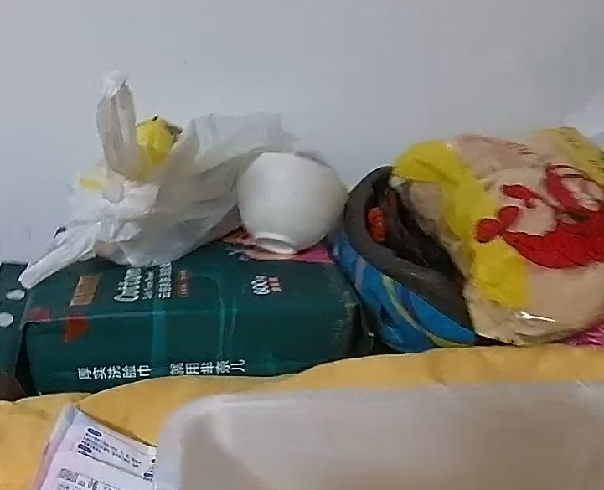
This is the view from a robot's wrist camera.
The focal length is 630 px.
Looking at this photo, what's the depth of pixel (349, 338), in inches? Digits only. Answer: 19.7
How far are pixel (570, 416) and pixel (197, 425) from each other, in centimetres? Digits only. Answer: 20.7
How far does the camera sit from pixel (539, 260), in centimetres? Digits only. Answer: 42.7
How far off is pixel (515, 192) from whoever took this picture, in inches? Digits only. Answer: 18.2
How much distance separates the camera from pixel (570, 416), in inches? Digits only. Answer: 12.7
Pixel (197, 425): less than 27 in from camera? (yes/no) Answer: Yes
